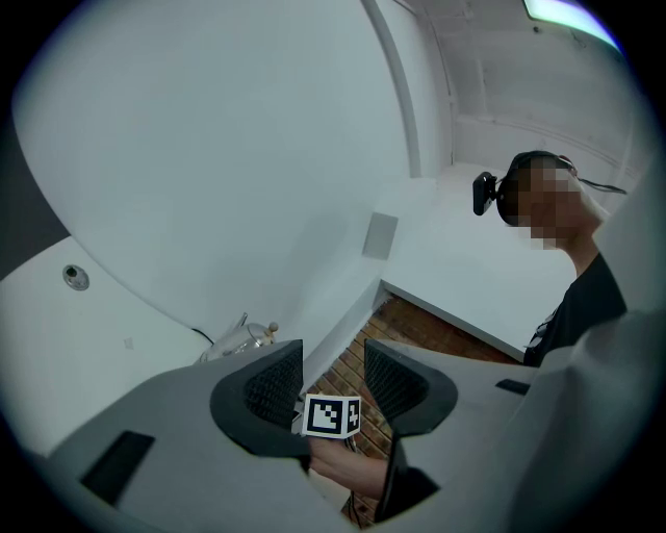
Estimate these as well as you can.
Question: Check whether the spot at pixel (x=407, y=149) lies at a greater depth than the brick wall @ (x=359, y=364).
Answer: Yes.

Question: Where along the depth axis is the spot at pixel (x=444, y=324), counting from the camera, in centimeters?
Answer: 61.9cm.

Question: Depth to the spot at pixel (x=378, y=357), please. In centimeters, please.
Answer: 9.3cm.

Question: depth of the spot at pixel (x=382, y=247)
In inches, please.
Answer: 29.4in.

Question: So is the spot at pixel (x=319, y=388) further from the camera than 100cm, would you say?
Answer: No.

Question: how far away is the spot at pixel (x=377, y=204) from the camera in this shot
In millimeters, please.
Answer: 774mm.

